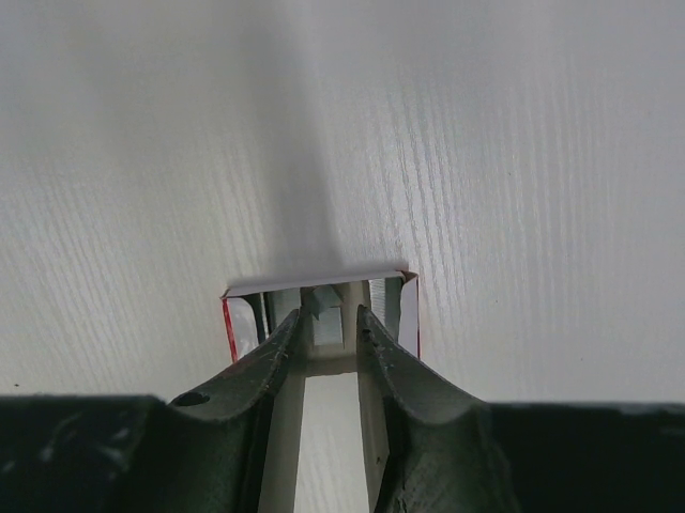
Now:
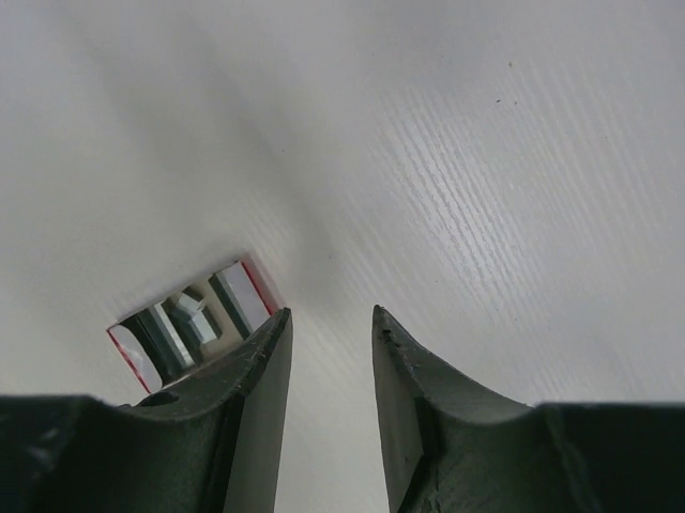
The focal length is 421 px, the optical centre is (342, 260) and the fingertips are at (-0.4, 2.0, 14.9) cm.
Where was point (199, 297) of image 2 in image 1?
[340, 296]
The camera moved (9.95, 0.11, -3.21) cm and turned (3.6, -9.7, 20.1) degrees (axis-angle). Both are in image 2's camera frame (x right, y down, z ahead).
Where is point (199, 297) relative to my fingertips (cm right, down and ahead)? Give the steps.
Same point in image 1: (340, 296)
Lens distortion: small
Without the rotation = (340, 296) rotated by (-3.6, 9.7, -20.1) degrees = (428, 309)
Shift in x = 428 − 199 = 229 px
Pixels from centre = 428 − 342 = 86 px
Depth = (focal length × move right − pixels from centre × move ahead) ÷ shift = (421 × 9.95 − 86 × (-3.21)) ÷ 229 = (4188.95 − (-276.06)) ÷ 229 = 4465.01 ÷ 229 = 19.5 cm
Right of the camera = (x − centre x) × depth ÷ focal length = (199 − 342) × 19.5 ÷ 421 = -6.6 cm
Down from the camera = (y − centre y) × depth ÷ focal length = (297 − 260) × 19.5 ÷ 421 = 1.7 cm
Offset = (right, down, depth) − fingertips = (-6.6, 1.7, 19.5) − (-0.4, 2.0, 14.9) = (-6.2, -0.3, 4.6) cm
Between the fingers? no
